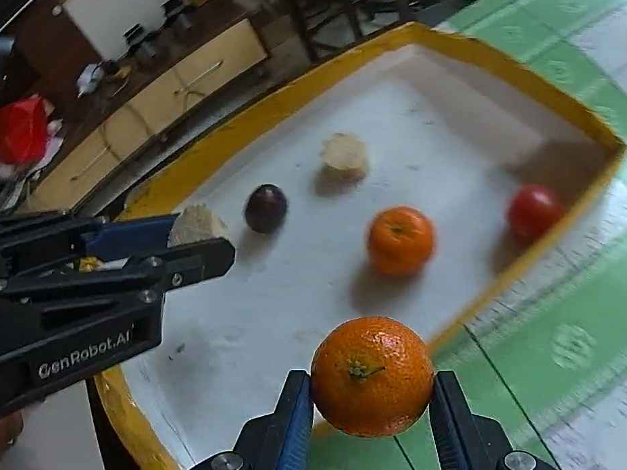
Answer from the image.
> Estimate the width of the orange at column 373, row 370: is it below 3 inches?
Yes
> Horizontally in the photo, is the path from the red tomato at column 534, row 211 to the orange at column 373, row 370 to the right or to the left?
Left
> With the red tomato at column 534, row 211 as the fixed target, is the orange at column 373, row 370 moved down or up in the image?
Up
